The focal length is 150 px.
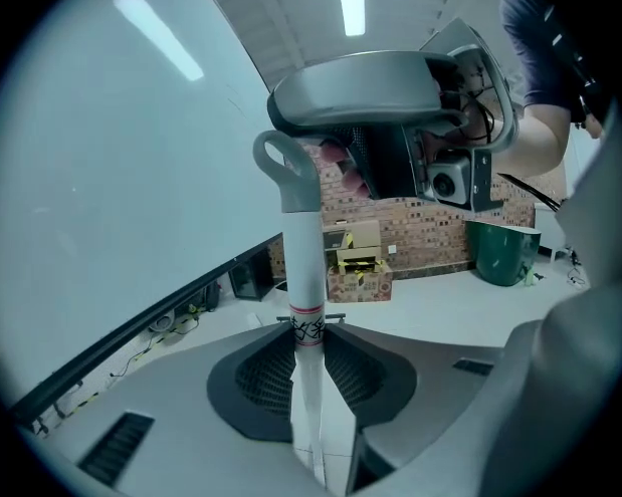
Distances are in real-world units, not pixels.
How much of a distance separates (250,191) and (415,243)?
1794mm

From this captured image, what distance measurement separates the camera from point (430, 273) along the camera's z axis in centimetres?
157.1

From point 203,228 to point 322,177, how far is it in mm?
1589

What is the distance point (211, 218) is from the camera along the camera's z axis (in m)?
0.254

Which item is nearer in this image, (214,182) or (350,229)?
(214,182)

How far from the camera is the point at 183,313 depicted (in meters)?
1.399

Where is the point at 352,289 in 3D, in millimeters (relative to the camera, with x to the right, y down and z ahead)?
(395, 398, 1408)

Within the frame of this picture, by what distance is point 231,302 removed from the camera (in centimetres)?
168.6

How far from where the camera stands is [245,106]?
38.1 centimetres

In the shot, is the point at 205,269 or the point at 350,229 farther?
the point at 350,229

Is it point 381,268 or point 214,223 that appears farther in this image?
point 381,268

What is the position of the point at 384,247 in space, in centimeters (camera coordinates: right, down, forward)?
(84.2, -0.8, 164.3)

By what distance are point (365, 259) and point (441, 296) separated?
0.890 meters

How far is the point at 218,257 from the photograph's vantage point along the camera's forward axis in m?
0.268

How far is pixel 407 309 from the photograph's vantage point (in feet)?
3.860

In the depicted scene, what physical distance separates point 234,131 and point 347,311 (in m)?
1.459

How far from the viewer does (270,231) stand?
1.831ft
